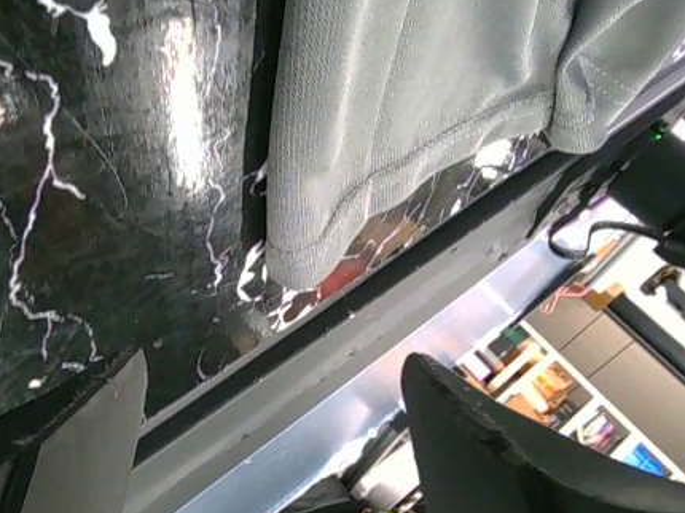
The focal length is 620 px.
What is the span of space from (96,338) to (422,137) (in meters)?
0.123

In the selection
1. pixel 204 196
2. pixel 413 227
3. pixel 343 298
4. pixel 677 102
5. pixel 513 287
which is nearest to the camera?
pixel 204 196

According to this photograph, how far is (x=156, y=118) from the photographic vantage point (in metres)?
0.126

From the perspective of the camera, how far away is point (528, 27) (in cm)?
19.3

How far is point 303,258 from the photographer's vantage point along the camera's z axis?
0.631 feet

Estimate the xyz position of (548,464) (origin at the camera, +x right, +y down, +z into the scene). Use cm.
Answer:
(2.6, 2.6, 8.0)

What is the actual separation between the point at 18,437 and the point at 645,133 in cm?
50.2

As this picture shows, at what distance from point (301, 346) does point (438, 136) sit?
0.469 feet

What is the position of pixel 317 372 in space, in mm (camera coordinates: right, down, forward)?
(-15, 68, 366)

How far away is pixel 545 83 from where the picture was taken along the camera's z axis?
236mm

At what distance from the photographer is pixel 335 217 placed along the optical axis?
19.8 cm

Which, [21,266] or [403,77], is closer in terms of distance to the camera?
[21,266]

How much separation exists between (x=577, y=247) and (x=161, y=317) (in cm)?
47.1

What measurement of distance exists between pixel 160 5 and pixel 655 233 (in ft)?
1.535

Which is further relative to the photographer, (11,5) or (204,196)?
(204,196)

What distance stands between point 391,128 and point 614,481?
0.141 m

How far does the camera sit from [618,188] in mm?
496

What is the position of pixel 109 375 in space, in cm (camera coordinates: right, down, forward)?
(-4.4, 2.2, 11.2)

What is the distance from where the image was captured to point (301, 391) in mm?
376

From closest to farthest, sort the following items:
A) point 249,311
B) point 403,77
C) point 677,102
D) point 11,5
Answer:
1. point 11,5
2. point 403,77
3. point 249,311
4. point 677,102

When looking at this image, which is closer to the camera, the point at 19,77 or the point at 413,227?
the point at 19,77

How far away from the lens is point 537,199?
443mm

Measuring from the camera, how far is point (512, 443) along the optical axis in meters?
0.088
